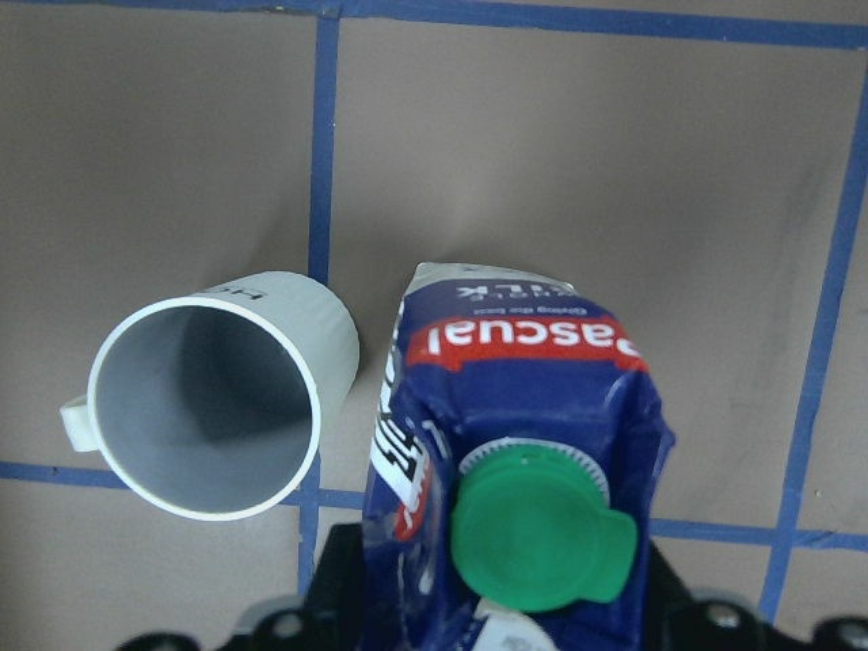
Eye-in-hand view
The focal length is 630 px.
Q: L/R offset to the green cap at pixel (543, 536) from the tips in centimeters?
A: 0.8 cm to the right
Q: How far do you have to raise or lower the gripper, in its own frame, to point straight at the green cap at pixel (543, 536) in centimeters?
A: 2.4 cm up
